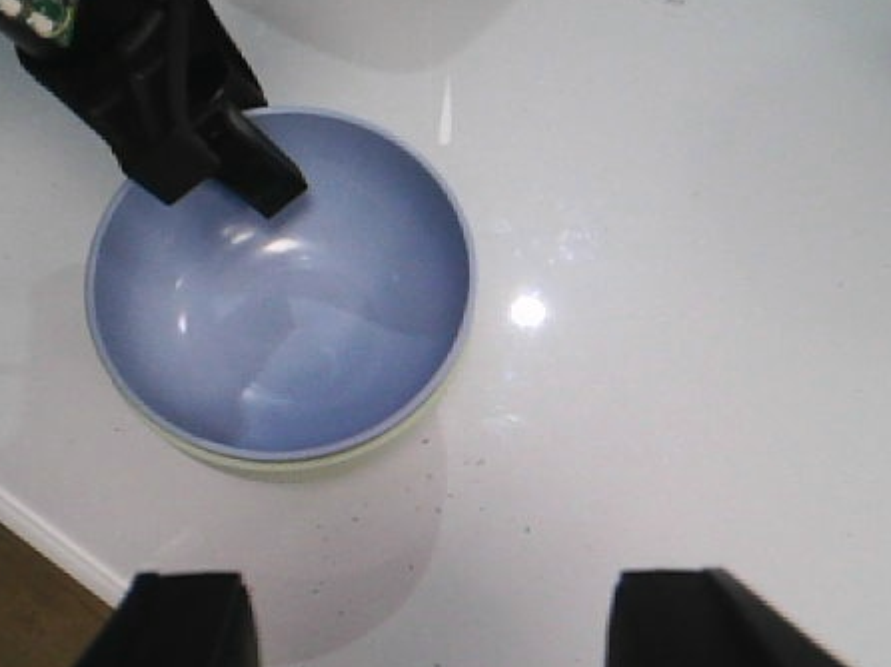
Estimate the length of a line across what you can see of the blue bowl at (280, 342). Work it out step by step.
True span ≈ 13.3 cm
Edges: (119, 386), (452, 201)
Span in the image = sqrt((452 - 119)^2 + (386 - 201)^2) = 381 px
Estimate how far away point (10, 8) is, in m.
0.27
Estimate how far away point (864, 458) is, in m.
0.39
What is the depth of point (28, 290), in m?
0.42
